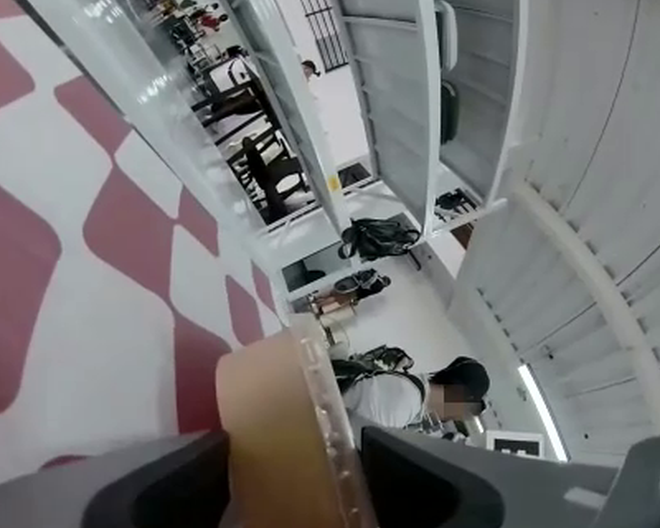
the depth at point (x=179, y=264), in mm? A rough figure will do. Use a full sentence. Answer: Point (x=179, y=264) has a depth from the camera of 172 mm.
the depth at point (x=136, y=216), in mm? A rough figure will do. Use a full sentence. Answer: Point (x=136, y=216) has a depth from the camera of 142 mm.
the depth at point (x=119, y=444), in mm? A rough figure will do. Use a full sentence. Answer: Point (x=119, y=444) has a depth from the camera of 62 mm.
